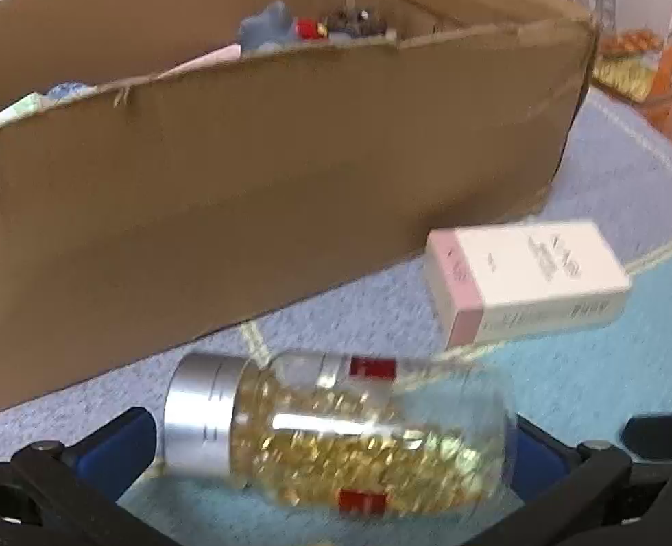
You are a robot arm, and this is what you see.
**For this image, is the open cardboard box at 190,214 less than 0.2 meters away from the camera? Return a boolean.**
True

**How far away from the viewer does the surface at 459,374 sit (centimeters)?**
Approx. 13.3 centimeters.

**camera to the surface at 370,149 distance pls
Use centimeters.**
Approx. 15.7 centimeters.

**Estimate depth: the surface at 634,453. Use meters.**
Approx. 0.147 meters.

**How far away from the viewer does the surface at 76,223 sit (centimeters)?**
Approx. 12.5 centimeters.

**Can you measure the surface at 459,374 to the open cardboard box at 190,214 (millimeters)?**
Approx. 87 millimeters.

